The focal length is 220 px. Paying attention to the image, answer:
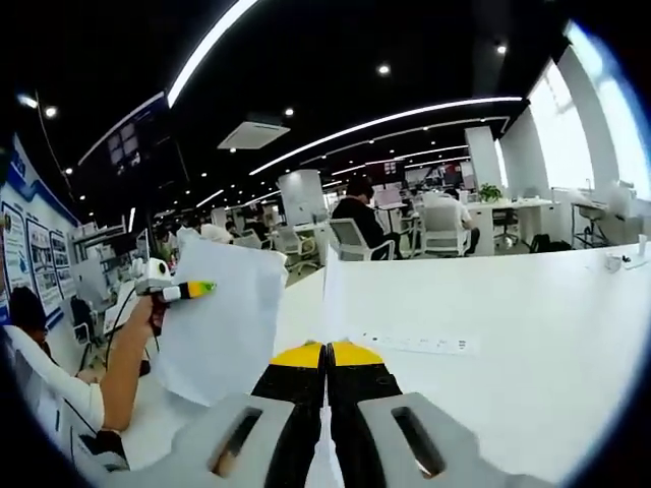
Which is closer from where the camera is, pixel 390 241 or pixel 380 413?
pixel 380 413

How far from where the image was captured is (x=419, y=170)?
5.597 metres

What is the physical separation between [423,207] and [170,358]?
235.8cm

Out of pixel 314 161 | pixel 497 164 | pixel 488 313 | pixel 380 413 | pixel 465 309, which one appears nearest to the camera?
pixel 380 413

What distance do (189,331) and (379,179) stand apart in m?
2.971

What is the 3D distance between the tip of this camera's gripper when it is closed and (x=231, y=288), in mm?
260

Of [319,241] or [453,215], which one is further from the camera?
[319,241]

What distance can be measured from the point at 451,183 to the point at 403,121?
2.237 m

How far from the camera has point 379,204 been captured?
2981mm

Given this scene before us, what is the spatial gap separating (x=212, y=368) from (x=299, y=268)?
392.0 centimetres

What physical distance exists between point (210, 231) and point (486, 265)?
12.394 feet

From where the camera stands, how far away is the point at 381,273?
862 mm

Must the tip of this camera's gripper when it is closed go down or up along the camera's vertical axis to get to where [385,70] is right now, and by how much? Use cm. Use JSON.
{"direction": "up", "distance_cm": 212.0}

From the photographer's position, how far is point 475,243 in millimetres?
2187

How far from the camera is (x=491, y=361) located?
25.9 centimetres

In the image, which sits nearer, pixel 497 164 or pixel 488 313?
pixel 488 313

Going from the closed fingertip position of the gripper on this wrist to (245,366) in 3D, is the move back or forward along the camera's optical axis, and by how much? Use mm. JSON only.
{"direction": "forward", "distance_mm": 157}

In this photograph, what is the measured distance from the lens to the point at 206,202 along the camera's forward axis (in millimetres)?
5406

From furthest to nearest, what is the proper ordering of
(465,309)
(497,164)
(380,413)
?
1. (497,164)
2. (465,309)
3. (380,413)

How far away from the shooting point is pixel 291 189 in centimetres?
556.3

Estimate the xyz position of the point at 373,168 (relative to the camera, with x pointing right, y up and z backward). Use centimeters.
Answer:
(66.5, 109.6, -278.3)

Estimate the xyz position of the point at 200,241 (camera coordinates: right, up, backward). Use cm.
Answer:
(-23.8, 1.1, -35.8)

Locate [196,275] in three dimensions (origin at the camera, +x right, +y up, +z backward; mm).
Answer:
(-232, -50, -333)

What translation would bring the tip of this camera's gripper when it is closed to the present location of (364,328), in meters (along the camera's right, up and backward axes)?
(0.086, -0.150, -0.376)

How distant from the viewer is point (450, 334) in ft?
1.248

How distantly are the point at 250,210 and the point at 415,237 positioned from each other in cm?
374.6

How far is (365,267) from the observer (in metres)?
0.986
